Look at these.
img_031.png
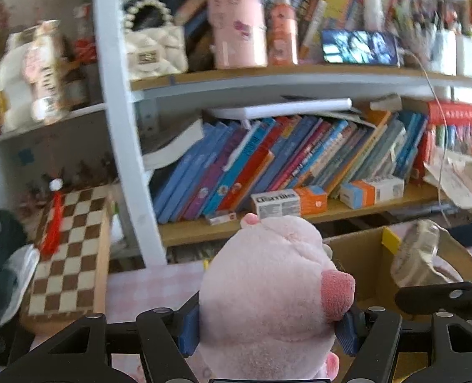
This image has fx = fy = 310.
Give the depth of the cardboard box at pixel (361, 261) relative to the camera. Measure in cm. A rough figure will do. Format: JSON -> {"value_cm": 36}
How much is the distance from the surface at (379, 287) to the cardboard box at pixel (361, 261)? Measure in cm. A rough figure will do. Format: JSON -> {"value_cm": 6}
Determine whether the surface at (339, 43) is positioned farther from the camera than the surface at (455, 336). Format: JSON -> {"value": true}
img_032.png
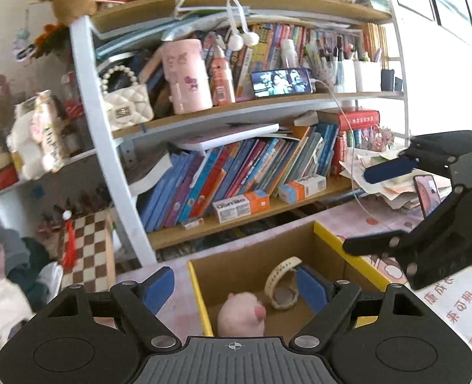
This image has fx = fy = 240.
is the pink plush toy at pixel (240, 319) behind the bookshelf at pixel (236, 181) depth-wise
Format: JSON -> {"value": false}
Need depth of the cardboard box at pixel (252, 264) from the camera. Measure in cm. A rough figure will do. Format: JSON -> {"value_cm": 39}
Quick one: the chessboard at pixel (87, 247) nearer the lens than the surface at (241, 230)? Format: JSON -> {"value": true}
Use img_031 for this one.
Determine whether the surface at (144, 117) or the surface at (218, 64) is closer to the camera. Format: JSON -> {"value": "surface at (218, 64)"}
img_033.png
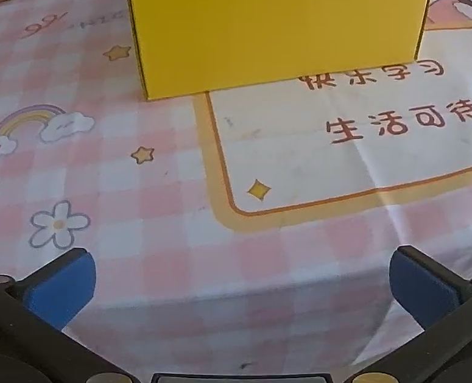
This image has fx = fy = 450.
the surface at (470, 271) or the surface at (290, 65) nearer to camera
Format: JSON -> {"value": "surface at (470, 271)"}
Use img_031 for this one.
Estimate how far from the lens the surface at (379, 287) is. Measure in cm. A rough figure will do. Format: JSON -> {"value_cm": 37}
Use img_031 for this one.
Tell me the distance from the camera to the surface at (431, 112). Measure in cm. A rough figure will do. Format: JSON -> {"value_cm": 64}
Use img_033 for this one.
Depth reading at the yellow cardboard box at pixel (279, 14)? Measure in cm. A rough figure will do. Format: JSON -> {"value_cm": 31}
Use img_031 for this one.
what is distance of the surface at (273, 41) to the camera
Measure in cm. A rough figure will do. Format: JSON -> {"value_cm": 49}
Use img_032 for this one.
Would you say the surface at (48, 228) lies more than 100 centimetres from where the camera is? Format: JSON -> {"value": false}
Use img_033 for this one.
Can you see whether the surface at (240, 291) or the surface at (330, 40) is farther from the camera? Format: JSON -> {"value": "surface at (330, 40)"}
